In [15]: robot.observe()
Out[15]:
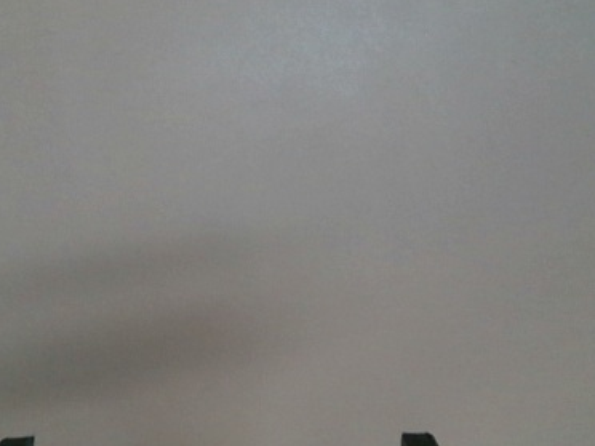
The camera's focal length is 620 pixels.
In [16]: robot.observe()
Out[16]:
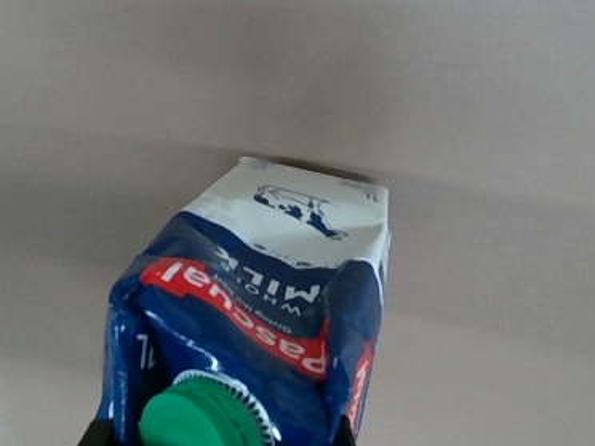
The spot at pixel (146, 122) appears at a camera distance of 0.323 metres.
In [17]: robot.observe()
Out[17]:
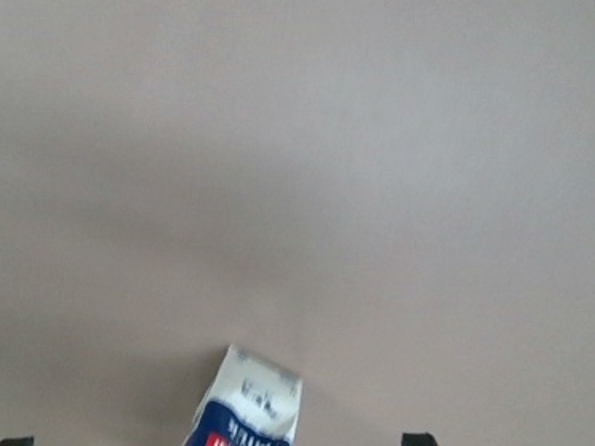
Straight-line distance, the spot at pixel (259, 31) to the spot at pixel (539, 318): 0.353 metres.
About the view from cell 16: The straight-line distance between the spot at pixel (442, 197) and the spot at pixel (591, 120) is 0.077 metres.
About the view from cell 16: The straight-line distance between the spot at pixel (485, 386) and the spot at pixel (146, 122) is 0.244 metres.
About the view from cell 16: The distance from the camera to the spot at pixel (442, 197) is 0.323 metres.
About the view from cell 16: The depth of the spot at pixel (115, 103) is 0.321 metres.
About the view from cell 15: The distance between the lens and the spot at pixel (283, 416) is 0.668 metres.
